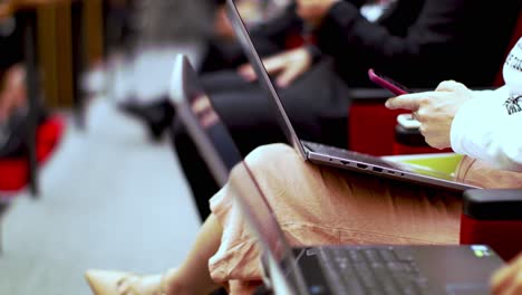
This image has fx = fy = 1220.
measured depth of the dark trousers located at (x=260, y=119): 2.2 metres
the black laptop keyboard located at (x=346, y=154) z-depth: 1.6 metres
